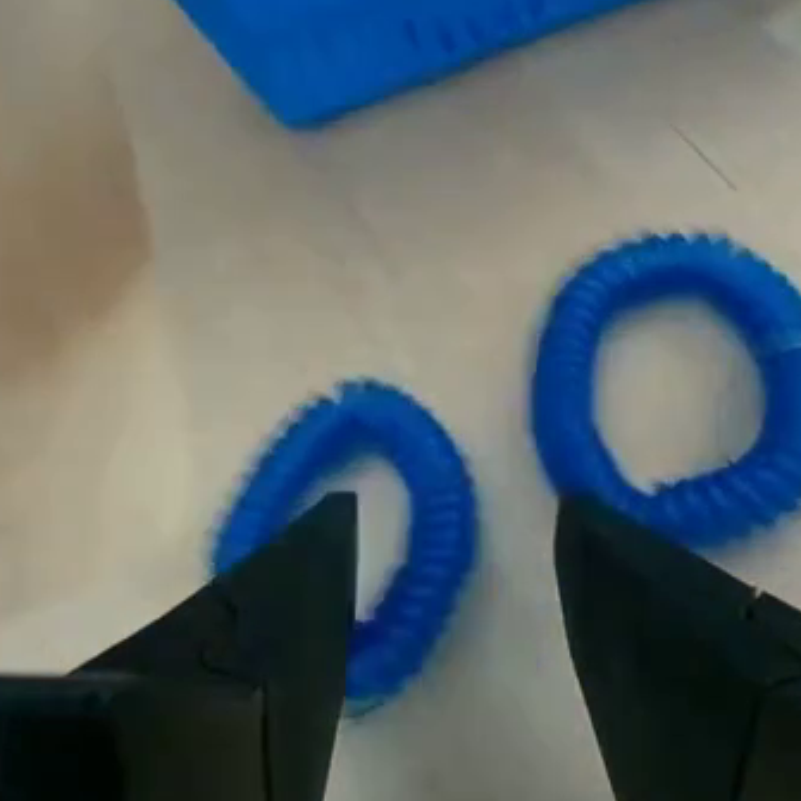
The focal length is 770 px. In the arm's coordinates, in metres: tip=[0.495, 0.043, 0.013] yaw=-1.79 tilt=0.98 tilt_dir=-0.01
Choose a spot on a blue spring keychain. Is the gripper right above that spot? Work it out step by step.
Blue spring keychain: at (442, 532)
Going straight down, the gripper lands at: (475, 546)
Gap right in the picture: about -0.005 m
Gap up in the picture: about 0.003 m
Picture right, in the arm's axes = (cos(yaw), sin(yaw)) = (cos(-1.79), sin(-1.79)) = (-0.217, -0.976)
Picture up, in the arm's axes = (-sin(yaw), cos(yaw)) = (0.976, -0.217)
Move = gap right * picture right + gap up * picture up = -0.005 * (-0.217, -0.976) + 0.003 * (0.976, -0.217) = (0.004, 0.004) m
New position = tip + move = (0.495, 0.043) + (0.004, 0.004) = (0.499, 0.047) m
Distance to move = sqrt(0.004^2 + 0.004^2) = 0.006 m
Lined up (within 0.02 m)? 0.006 < 0.02, so yes
